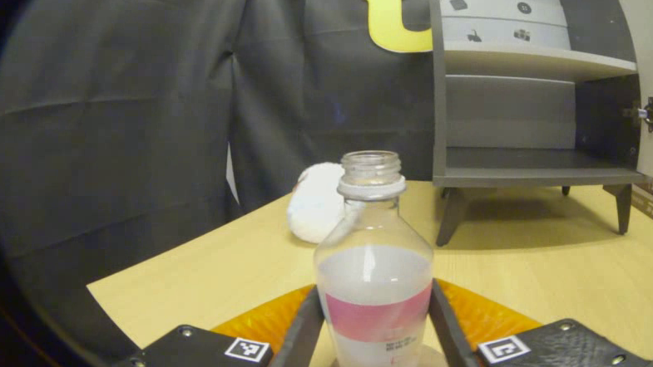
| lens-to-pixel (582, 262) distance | 0.238 m |
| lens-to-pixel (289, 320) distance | 0.114 m |
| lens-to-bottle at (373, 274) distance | 0.107 m |
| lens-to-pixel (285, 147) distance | 0.951 m |
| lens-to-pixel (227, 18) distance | 0.834 m |
